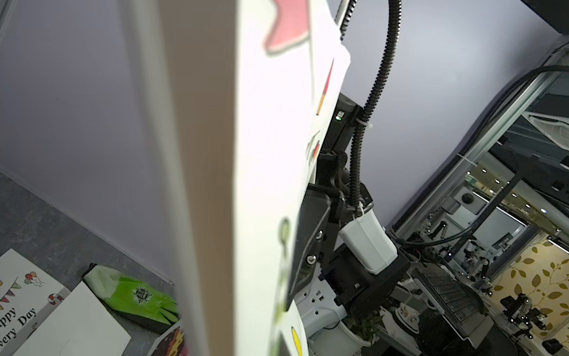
(1) What's the depth to the point at x=113, y=290?
Solution: Approximately 641 mm.
(2) What's the depth to the point at x=367, y=234?
Solution: Approximately 469 mm.
(3) What's the depth to the point at x=100, y=183?
Solution: Approximately 737 mm.
